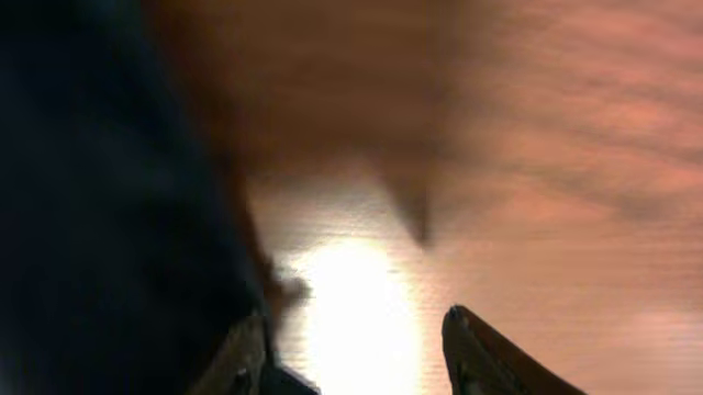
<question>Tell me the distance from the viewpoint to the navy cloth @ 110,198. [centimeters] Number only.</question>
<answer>9.3</answer>
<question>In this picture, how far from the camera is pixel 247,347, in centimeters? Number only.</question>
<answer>8.4</answer>
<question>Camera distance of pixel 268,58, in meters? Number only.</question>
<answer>0.088</answer>
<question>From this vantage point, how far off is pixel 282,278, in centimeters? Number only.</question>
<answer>10.9</answer>
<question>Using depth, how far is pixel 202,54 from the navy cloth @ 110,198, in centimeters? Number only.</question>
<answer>4.5</answer>
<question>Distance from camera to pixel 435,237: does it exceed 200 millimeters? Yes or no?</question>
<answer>no</answer>
